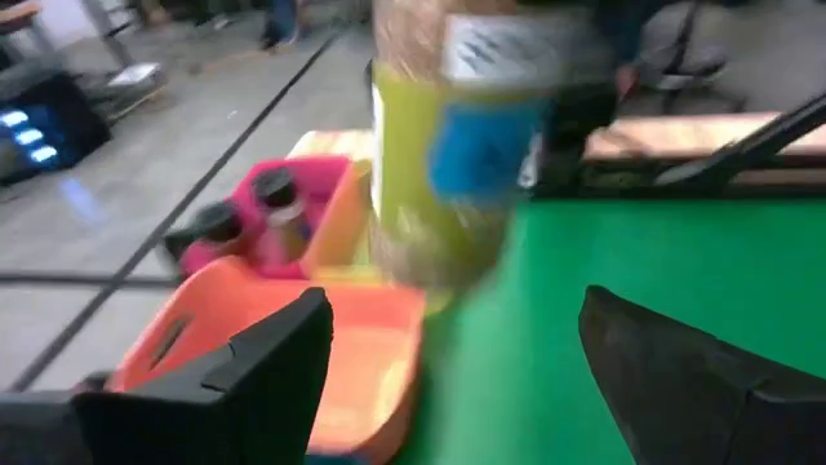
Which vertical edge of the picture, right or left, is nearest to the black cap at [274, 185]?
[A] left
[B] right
A
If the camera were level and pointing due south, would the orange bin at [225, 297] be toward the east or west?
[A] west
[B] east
B
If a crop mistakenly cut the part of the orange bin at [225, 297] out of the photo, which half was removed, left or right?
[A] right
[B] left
B
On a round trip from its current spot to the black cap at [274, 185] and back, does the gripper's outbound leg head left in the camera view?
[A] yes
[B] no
A
